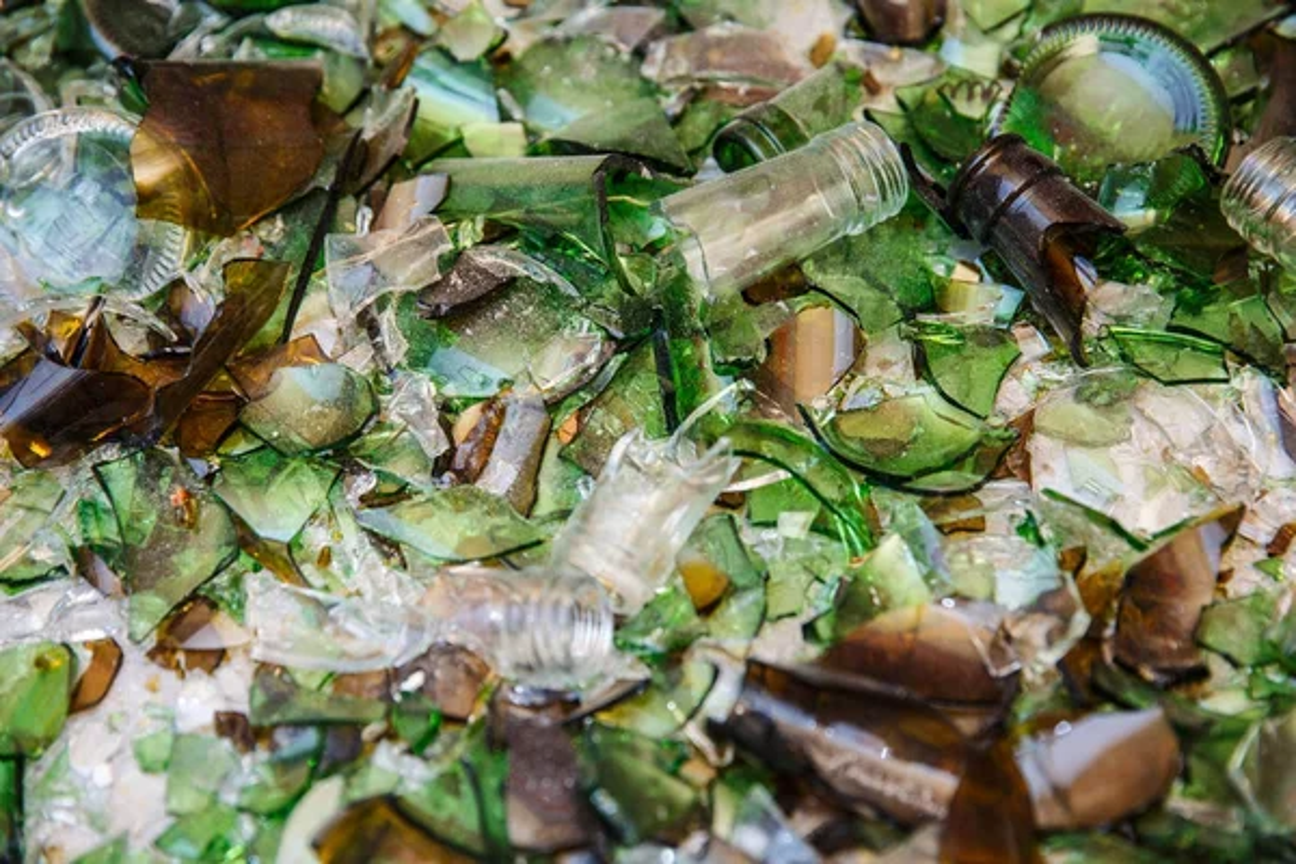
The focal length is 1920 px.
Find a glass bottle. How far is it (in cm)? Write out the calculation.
Location: (456, 614)
Edges: (249, 623), (612, 623)
Span in pixels = 612 - 249 = 363 px
Actual span ~ 9.5 cm
Distance from the camera = focal length * actual span / span in pixels = 1920 * 9.5 / 363 = 50.2 cm
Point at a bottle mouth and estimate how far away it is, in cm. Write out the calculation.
Location: (869, 171)
Edges: (847, 124), (888, 217)
Span in pixels = sqrt((888 - 847)**2 + (217 - 124)**2) = 102 px
Actual span ~ 3.0 cm
Distance from the camera = focal length * actual span / span in pixels = 1920 * 3.0 / 102 = 56.5 cm
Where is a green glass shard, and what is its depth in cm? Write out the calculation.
Location: (493, 338)
Edges: (407, 361), (579, 312)
Span in pixels = sqrt((579 - 407)**2 + (361 - 312)**2) = 179 px
Actual span ~ 5.3 cm
Distance from the camera = focal length * actual span / span in pixels = 1920 * 5.3 / 179 = 56.8 cm
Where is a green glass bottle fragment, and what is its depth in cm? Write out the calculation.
Location: (454, 525)
Edges: (357, 517), (543, 534)
Span in pixels = sqrt((543 - 357)**2 + (534 - 517)**2) = 187 px
Actual span ~ 5.2 cm
Distance from the camera = focal length * actual span / span in pixels = 1920 * 5.2 / 187 = 53.4 cm
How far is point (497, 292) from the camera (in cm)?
56.7
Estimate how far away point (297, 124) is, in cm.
60.3
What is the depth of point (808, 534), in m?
0.533
